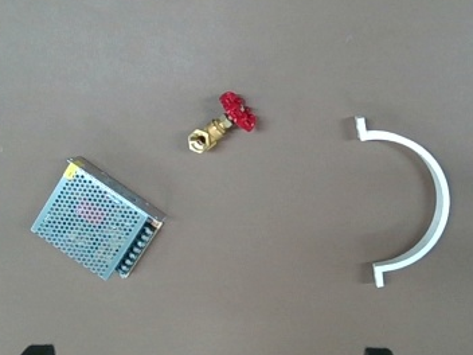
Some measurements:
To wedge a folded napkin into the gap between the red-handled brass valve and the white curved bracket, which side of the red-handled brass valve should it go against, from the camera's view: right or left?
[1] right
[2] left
1
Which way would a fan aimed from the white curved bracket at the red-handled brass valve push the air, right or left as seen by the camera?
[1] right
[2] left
2
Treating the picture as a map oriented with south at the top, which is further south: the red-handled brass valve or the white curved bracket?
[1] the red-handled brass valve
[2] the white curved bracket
1
